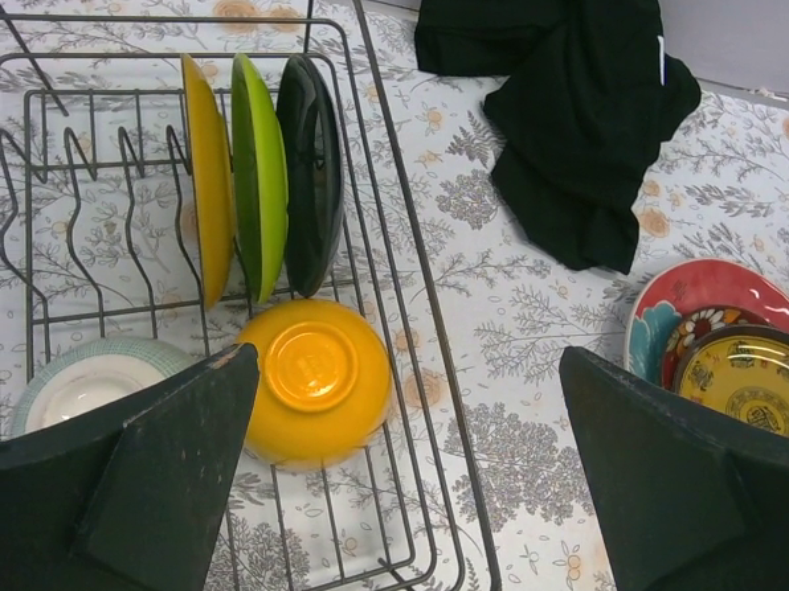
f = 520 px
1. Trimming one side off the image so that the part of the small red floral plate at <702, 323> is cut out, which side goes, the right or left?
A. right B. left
A
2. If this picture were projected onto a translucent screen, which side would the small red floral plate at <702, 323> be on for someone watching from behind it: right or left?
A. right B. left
B
